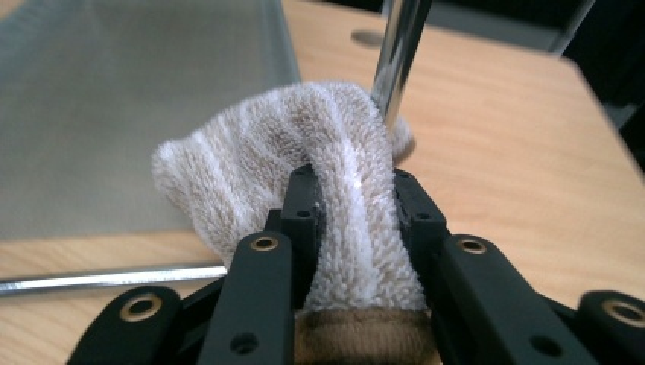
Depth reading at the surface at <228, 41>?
0.35m.

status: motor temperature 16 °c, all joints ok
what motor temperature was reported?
16 °c

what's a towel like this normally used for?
drying or wiping things

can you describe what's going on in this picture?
a black gripper is holding a fluffy beige and white striped cloth with a brown edge over a light wood table. there's a shiny metal pole behind the cloth and another metal rod lying to the left. a flat greyish surface covers part of the table at the upper left.

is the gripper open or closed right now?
closed on something

